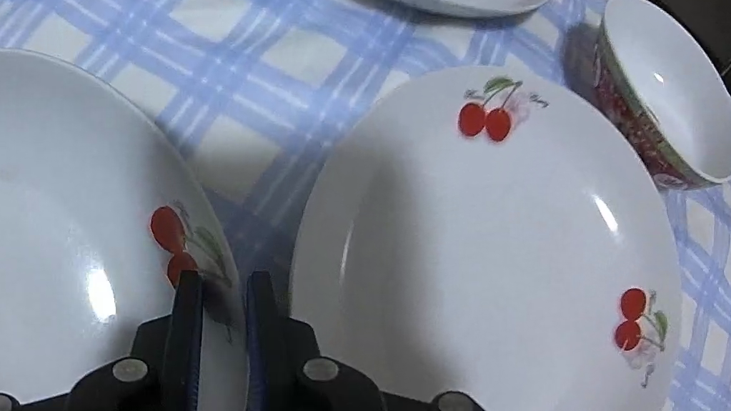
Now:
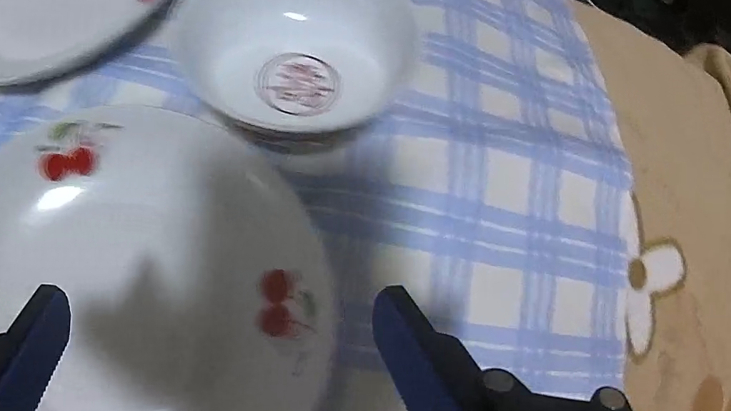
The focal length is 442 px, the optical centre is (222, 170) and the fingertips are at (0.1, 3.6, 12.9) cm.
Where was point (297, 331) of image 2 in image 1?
[647, 347]
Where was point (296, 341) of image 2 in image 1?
[646, 356]
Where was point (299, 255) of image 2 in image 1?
[662, 278]
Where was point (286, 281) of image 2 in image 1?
[645, 300]
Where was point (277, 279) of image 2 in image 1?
[636, 297]
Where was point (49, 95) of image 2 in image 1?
[438, 33]
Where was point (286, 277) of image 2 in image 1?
[645, 297]
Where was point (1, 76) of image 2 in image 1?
out of view
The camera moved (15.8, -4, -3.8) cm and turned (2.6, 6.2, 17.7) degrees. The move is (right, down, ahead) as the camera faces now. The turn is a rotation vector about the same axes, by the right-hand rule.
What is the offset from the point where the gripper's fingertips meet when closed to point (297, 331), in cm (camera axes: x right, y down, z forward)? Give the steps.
Match in image 1: (647, 347)
Lens distortion: too large to triangulate
Depth by eye ≈ 16.5 cm
Right of the camera ≈ 3.0 cm
Down from the camera ≈ 6.4 cm
Offset = (right, down, depth) - fingertips = (3.0, 6.4, 16.5) - (0.1, 3.6, 12.9) = (2.9, 2.8, 3.6) cm
Between the fingers? no
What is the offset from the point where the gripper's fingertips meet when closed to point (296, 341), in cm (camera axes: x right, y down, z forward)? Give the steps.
Match in image 1: (646, 356)
Lens distortion: too large to triangulate
Depth by eye ≈ 16.4 cm
Right of the camera ≈ 3.0 cm
Down from the camera ≈ 6.7 cm
Offset = (right, down, depth) - fingertips = (3.0, 6.7, 16.4) - (0.1, 3.6, 12.9) = (2.9, 3.1, 3.5) cm
Between the fingers? no
